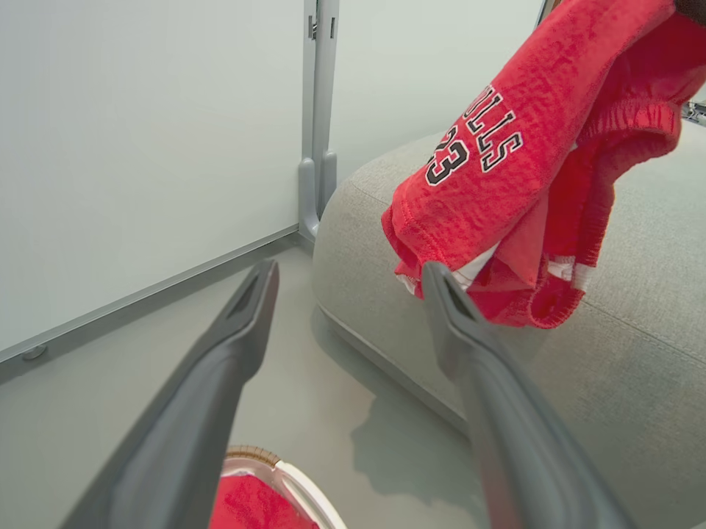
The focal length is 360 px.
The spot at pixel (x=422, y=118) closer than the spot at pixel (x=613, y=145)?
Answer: No
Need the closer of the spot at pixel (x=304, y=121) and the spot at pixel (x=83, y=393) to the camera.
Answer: The spot at pixel (x=83, y=393)
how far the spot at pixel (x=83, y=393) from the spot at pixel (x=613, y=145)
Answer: 0.717m
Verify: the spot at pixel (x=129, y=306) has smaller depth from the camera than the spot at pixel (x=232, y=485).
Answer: No
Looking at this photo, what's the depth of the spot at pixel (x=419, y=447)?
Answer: 0.545m
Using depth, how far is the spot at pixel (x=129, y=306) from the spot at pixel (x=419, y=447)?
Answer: 0.590m
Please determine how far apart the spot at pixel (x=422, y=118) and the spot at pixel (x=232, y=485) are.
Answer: 0.974m
